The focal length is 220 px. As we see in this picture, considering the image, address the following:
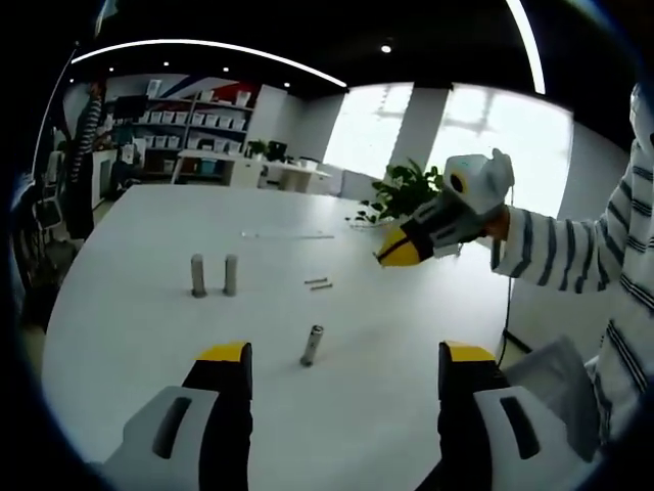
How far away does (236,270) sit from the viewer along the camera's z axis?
30.4cm

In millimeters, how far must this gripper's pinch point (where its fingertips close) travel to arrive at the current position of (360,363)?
185

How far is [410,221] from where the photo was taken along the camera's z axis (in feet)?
0.891

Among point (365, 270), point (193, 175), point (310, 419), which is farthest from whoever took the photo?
point (193, 175)

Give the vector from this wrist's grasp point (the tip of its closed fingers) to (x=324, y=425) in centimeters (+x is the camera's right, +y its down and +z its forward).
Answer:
(-2.2, 12.5, 5.7)

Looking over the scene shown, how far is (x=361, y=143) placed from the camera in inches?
141.36

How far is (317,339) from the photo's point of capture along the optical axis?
0.226 meters

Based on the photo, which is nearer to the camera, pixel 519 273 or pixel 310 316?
pixel 519 273

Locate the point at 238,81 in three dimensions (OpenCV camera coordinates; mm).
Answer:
(-2503, -4092, 3590)

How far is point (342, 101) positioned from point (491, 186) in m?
4.852

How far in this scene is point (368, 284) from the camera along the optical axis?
485mm

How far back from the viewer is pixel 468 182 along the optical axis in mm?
193

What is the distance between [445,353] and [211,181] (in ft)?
16.896

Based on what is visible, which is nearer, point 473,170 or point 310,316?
point 473,170

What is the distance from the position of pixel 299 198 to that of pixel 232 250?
702 mm

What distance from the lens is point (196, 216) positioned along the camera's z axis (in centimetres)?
53.0

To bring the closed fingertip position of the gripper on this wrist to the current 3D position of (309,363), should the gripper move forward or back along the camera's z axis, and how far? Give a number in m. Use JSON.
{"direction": "forward", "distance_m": 0.129}

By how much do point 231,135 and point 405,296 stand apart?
17.373 ft

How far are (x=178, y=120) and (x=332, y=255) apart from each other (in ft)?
17.089

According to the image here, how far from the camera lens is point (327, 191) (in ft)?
11.649

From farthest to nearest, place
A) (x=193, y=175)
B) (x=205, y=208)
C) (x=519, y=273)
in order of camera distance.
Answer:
(x=193, y=175)
(x=205, y=208)
(x=519, y=273)

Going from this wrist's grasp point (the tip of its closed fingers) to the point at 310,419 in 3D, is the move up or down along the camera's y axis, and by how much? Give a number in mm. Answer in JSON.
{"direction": "down", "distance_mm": 119}

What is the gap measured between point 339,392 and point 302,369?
2.10 inches

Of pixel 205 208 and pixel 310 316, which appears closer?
pixel 310 316

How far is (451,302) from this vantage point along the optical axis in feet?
1.705

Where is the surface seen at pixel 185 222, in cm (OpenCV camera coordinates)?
(-42.6, -7.6, 47.4)

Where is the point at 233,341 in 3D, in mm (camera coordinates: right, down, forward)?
(-140, 117, 237)
